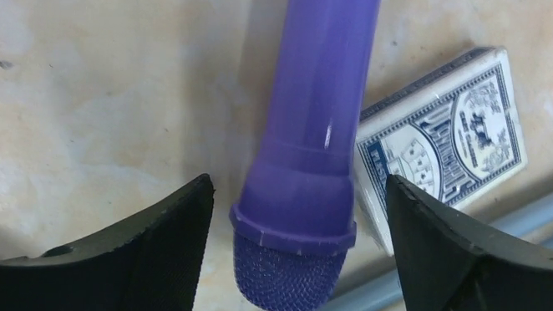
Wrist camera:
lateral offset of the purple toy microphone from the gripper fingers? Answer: 0.1 in to the left
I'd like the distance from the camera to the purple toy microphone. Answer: 4.8 in
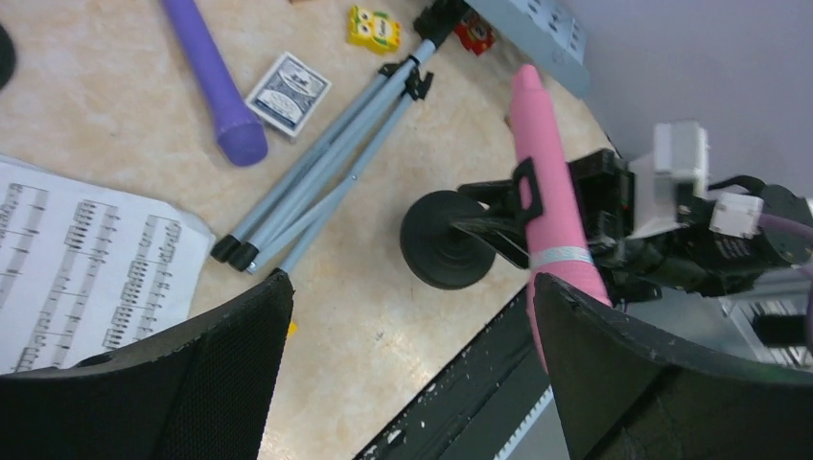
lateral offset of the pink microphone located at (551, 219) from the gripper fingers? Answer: 3.4 in to the right
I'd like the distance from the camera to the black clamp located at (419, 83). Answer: 20.4 in
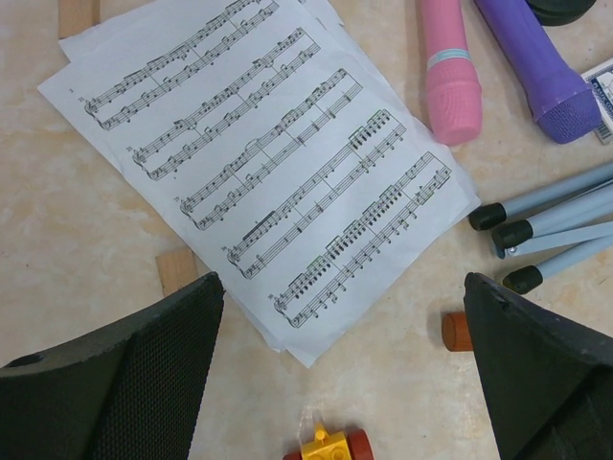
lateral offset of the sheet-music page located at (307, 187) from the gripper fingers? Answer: 1.2 in to the left
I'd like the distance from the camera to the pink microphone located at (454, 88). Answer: 12.8 in
